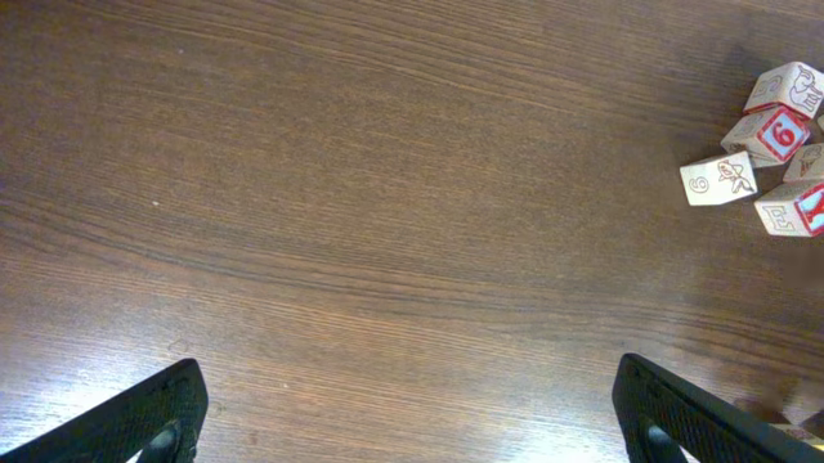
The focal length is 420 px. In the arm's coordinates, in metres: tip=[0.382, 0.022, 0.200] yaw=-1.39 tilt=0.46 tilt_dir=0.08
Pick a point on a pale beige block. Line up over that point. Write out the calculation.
Pale beige block: at (802, 167)
Spot straight below the gripper: (396, 278)
Offset right in the image: about 0.305 m
Offset up in the image: about 0.087 m
Image right, in the arm's axes = (cos(yaw), sin(yaw)) = (cos(-1.39), sin(-1.39)) = (0.180, -0.984)
Image up, in the arm's axes = (-sin(yaw), cos(yaw)) = (0.984, 0.180)
Move = offset right * image right + offset up * image up = 0.305 * (0.180, -0.984) + 0.087 * (0.984, 0.180) = (0.141, -0.284) m
Target = tip + move = (0.382, 0.022) + (0.141, -0.284) = (0.523, -0.262) m
Distance to move = sqrt(0.141^2 + (-0.284)^2) = 0.317 m
Already lined up (within 0.02 m)? 0.317 >= 0.02, so no
